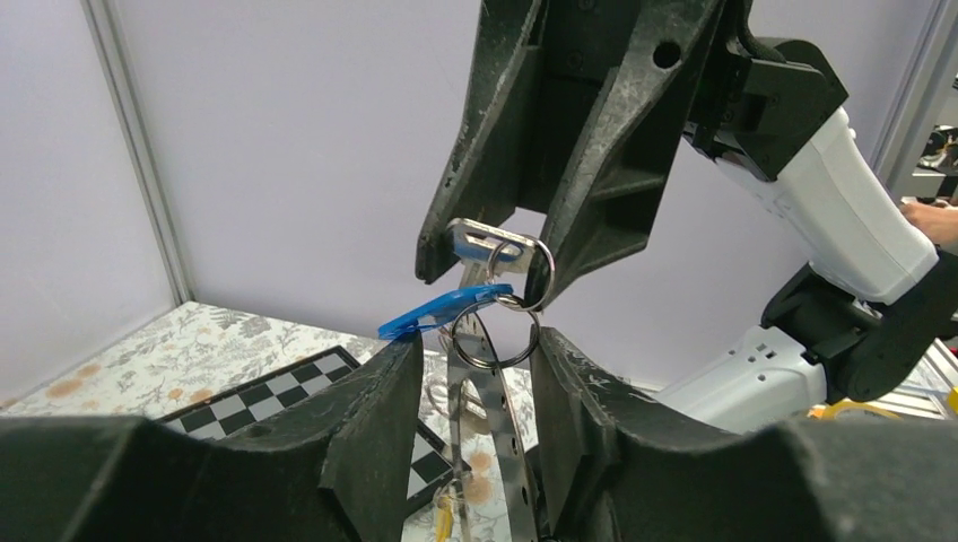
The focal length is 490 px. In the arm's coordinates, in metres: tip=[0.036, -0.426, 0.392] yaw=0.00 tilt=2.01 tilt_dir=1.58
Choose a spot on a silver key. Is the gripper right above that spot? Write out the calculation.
Silver key: at (486, 243)
Where the gripper would land: (474, 337)
Offset right in the picture ≈ 0.002 m
Offset up in the picture ≈ -0.015 m, after correcting for the viewing angle (in raw pixels, the point is above the landing spot)
Picture right, in the arm's axes = (cos(yaw), sin(yaw)) = (cos(0.00), sin(0.00)) = (1.000, 0.000)
Picture up, in the arm's axes = (-sin(yaw), cos(yaw)) = (0.000, 1.000)
Move = offset right · picture right + offset up · picture up = 0.002 · (1.000, 0.000) + (-0.015) · (0.000, 1.000) = (0.002, -0.015) m
Target = tip + move = (0.036, -0.426) + (0.002, -0.015) = (0.038, -0.441) m
Length of the move = √(0.002² + (-0.015)²) = 0.015 m
Lined up (within 0.02 m)? 0.015 < 0.02, so yes
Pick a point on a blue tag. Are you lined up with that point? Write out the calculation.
Blue tag: at (440, 311)
Where the gripper would land: (474, 337)
Offset right in the picture ≈ -0.009 m
Offset up in the picture ≈ -0.019 m, after correcting for the viewing angle (in raw pixels, the point is above the landing spot)
Picture right, in the arm's axes = (cos(yaw), sin(yaw)) = (cos(0.00), sin(0.00)) = (1.000, 0.000)
Picture up, in the arm's axes = (-sin(yaw), cos(yaw)) = (0.000, 1.000)
Move = offset right · picture right + offset up · picture up = -0.009 · (1.000, 0.000) + (-0.019) · (0.000, 1.000) = (-0.009, -0.019) m
Target = tip + move = (0.036, -0.426) + (-0.009, -0.019) = (0.027, -0.445) m
Length of the move = √((-0.009)² + (-0.019)²) = 0.021 m
Lined up (within 0.02 m)? 0.021 ≥ 0.02, so no
